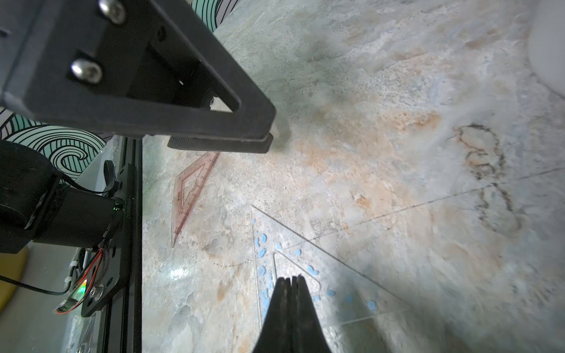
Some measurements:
Need to know the nearer one: pixel (81,210) or pixel (485,148).

It looks like pixel (485,148) is nearer.

Please report the distance between the lens and pixel (64,240).

About 23.4 centimetres.

depth of pixel (126,224)

I'd say 25.7 centimetres.

how far between pixel (81,210) and pixel (485,148)

Somewhere around 37.9 centimetres.

Which is the more distant of pixel (399,130) and pixel (276,82)?

Pixel (276,82) lies farther out.

What's the distance from my viewpoint to pixel (468,223)?

I'd say 9.2 centimetres.

